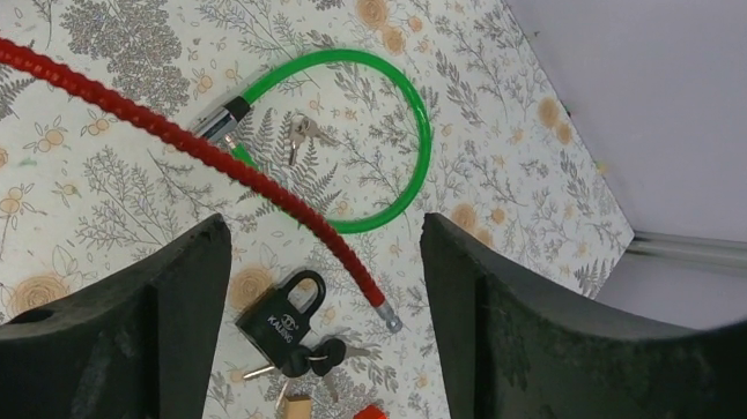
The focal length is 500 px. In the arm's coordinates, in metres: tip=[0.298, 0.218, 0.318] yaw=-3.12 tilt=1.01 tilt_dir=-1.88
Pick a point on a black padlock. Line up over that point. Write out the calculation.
Black padlock: at (281, 312)
Going straight down, the gripper lands at: (161, 197)
Offset right in the picture ≈ 0.102 m
Offset up in the picture ≈ -0.105 m
Picture right, in the arm's axes = (cos(yaw), sin(yaw)) = (cos(-3.12), sin(-3.12)) = (-1.000, -0.022)
Picture up, in the arm's axes = (-sin(yaw), cos(yaw)) = (0.022, -1.000)
Move = offset right · picture right + offset up · picture up = 0.102 · (-1.000, -0.022) + (-0.105) · (0.022, -1.000) = (-0.104, 0.103) m
New position = tip + move = (0.298, 0.218) + (-0.104, 0.103) = (0.194, 0.321) m
Distance to move = √((-0.104)² + 0.103²) = 0.146 m
Already lined up (within 0.02 m)? 0.146 ≥ 0.02, so no
